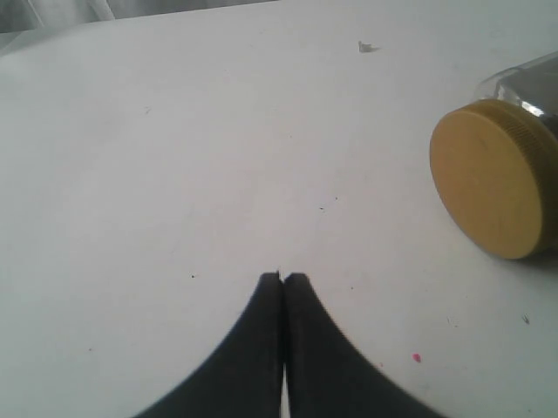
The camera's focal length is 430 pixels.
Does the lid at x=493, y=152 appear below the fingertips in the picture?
no
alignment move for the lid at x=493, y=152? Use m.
0.111 m right, 0.011 m up
